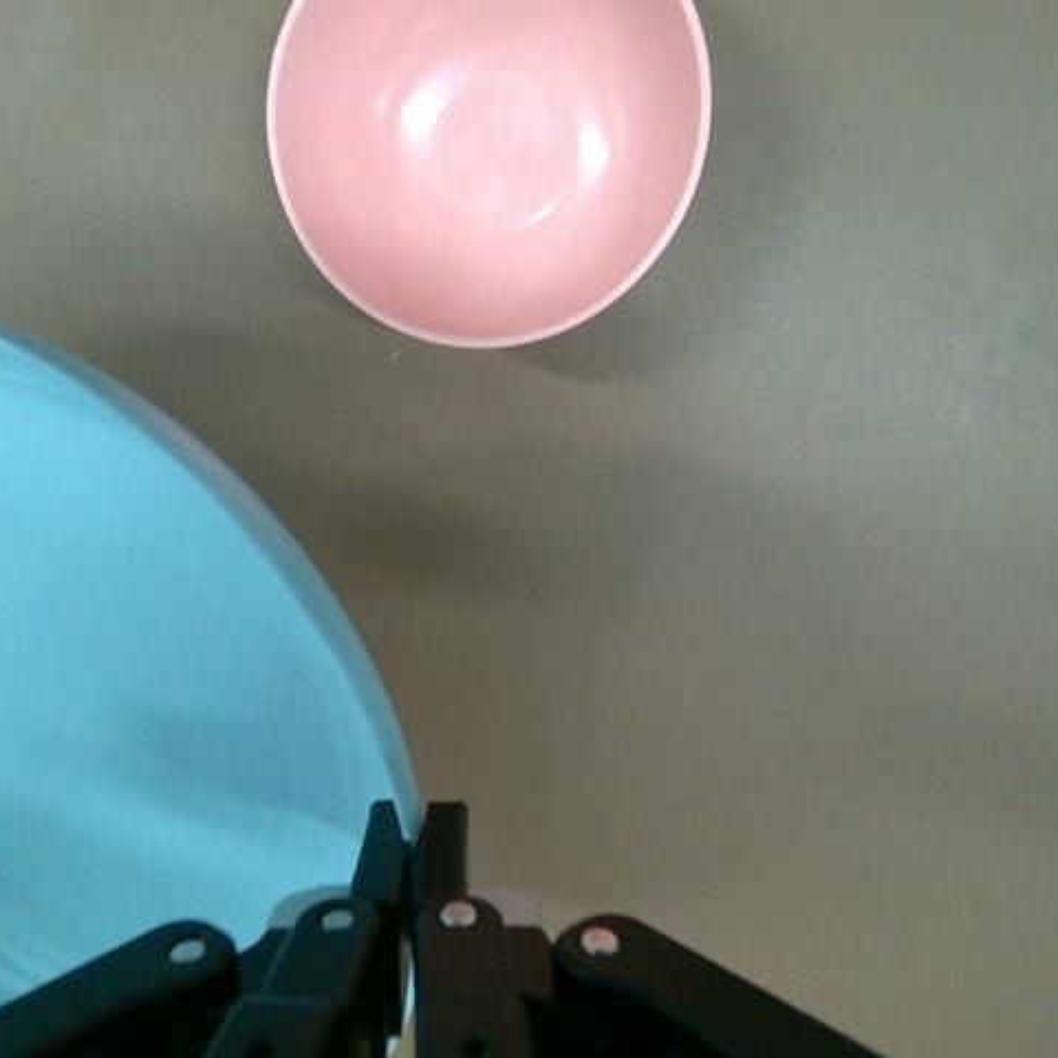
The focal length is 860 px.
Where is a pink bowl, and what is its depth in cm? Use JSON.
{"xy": [488, 159], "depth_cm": 30.2}
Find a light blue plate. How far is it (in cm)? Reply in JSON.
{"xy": [78, 706], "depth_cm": 19.7}
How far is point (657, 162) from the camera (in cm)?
26.8
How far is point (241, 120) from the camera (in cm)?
31.9
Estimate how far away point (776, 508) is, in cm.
32.4
